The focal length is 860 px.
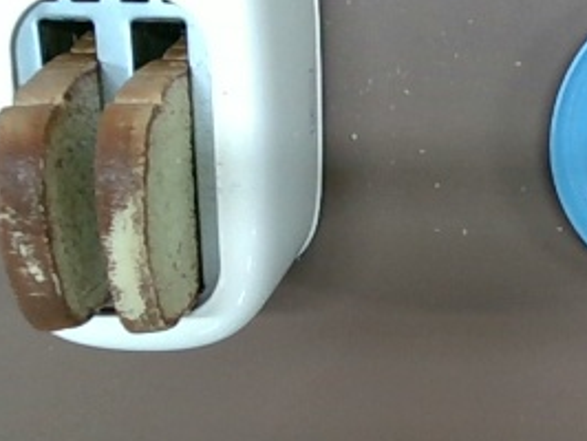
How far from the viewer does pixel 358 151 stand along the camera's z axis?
1.830 ft

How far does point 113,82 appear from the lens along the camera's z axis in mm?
409

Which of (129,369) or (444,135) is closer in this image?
(444,135)

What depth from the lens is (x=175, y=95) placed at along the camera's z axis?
38.1cm

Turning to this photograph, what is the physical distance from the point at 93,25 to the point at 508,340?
333mm

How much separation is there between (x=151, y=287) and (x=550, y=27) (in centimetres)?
30.3

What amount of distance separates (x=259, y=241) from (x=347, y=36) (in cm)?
18.0

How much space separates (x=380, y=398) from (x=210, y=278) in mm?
227

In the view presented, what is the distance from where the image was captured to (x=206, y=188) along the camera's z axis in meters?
0.412

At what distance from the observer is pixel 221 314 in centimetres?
42.7

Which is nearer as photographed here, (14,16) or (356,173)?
(14,16)

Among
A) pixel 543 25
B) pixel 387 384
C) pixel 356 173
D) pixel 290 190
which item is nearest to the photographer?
pixel 290 190

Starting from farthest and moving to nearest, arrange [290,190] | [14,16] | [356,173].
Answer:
[356,173], [290,190], [14,16]

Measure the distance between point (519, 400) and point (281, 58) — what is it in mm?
306

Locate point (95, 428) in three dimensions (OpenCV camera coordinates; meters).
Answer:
(-0.137, 0.149, 0.649)

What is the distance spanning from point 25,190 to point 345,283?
27.8cm

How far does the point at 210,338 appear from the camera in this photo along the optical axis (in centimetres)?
43.6

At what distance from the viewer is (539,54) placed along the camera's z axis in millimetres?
519

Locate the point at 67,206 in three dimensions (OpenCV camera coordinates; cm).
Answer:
(-8.9, -0.6, 37.0)

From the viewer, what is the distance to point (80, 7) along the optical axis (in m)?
0.401

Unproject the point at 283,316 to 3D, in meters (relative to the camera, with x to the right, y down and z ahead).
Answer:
(-0.005, 0.066, 0.599)

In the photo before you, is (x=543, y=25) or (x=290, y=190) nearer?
(x=290, y=190)

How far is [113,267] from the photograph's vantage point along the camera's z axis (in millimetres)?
350
